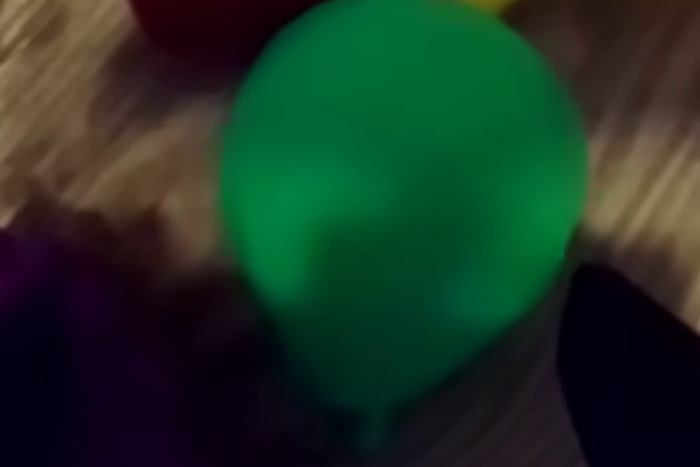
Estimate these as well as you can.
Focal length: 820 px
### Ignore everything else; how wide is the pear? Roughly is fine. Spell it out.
sixty-three millimetres

